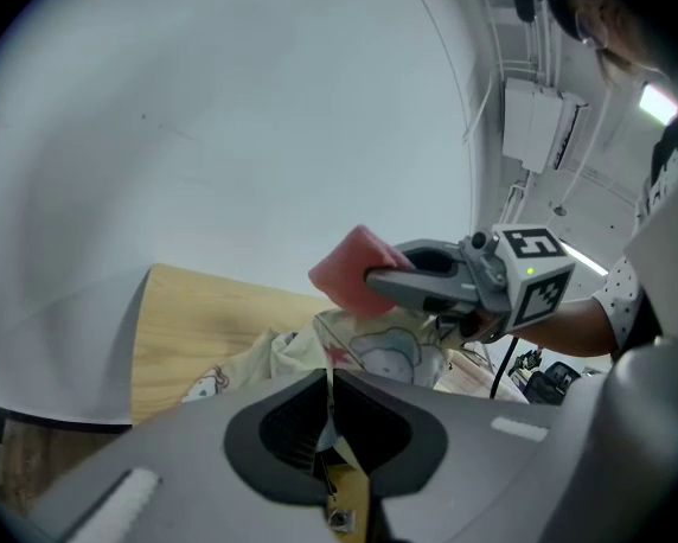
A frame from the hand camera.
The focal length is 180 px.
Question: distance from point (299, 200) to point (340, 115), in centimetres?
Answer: 26.1 centimetres.

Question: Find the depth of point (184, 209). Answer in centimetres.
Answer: 26.9 centimetres.

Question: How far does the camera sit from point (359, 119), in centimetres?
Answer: 43.2 centimetres.

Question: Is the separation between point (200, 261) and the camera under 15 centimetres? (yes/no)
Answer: No.

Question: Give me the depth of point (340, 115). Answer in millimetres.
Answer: 392 millimetres.

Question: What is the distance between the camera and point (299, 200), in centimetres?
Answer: 43.8 centimetres.

